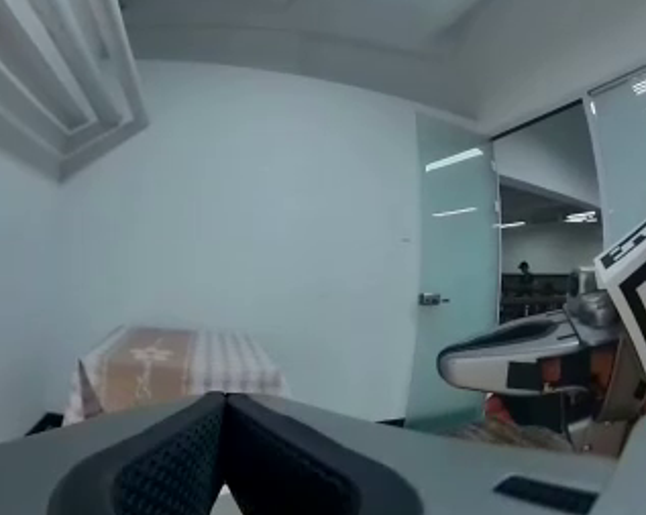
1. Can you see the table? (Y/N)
Y
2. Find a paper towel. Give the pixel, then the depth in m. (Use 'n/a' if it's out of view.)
n/a
